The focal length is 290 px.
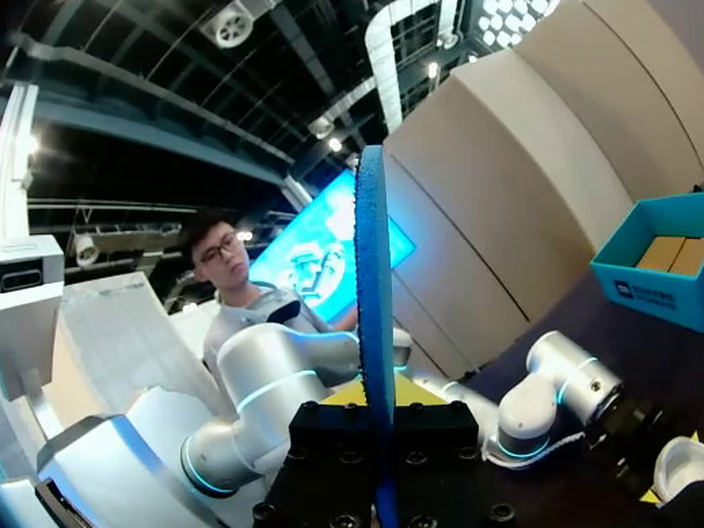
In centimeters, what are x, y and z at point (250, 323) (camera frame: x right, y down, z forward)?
(-29.4, 16.7, 77.1)

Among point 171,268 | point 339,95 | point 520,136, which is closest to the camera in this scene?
point 520,136

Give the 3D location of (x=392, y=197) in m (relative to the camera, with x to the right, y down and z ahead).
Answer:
(0.277, -0.463, 1.937)

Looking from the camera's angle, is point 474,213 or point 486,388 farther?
point 474,213

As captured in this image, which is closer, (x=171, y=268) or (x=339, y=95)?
(x=339, y=95)

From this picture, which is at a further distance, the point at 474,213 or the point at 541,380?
the point at 474,213

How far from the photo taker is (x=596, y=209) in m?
1.335

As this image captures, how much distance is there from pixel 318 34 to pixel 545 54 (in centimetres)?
457.7

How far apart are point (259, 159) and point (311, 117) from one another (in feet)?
5.490

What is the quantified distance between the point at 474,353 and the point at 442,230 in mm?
1008

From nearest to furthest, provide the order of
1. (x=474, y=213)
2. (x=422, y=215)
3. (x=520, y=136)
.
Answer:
(x=520, y=136)
(x=474, y=213)
(x=422, y=215)

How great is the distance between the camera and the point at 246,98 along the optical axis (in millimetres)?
4918

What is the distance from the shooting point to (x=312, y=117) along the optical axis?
6.349 metres

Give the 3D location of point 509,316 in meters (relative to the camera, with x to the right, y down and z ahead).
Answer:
(1.146, 0.389, 1.846)

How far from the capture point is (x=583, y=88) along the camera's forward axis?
47.40 inches

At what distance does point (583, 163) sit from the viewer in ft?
4.496

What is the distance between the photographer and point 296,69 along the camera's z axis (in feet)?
16.493

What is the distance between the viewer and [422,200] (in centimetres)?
185.6

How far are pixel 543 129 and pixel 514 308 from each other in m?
1.279

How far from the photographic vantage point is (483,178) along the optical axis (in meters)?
1.582

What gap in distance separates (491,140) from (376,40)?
15.165 feet

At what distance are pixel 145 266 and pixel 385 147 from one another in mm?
6671

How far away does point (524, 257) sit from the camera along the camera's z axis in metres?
1.643
